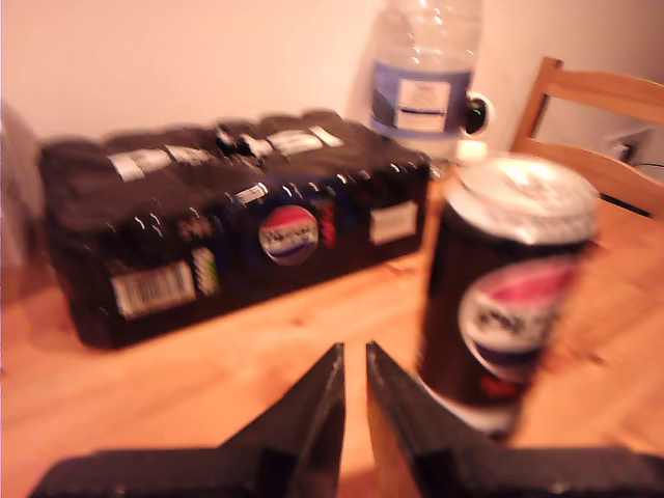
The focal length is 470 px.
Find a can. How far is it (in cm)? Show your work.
Position in the image: (517, 228)
Edge pixels: (433, 261), (558, 313)
Span in the image = √((558 - 433)² + (313 - 261)²) = 135 px
Actual span ≈ 5.5 cm
Distance = focal length · actual span / span in the image = 470 · 5.5 / 135 = 19.1 cm
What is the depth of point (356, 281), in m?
0.526
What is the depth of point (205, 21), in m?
0.602
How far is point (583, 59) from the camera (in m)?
1.102
